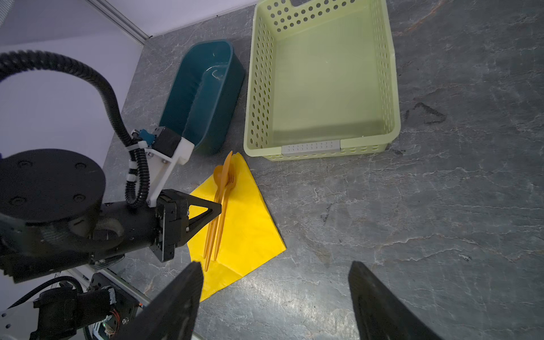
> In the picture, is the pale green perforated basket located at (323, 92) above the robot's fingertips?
Yes.
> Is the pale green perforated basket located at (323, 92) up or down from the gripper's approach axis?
Up.
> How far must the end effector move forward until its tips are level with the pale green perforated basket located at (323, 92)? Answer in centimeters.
30.4 centimeters.
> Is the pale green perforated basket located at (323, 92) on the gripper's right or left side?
Right.
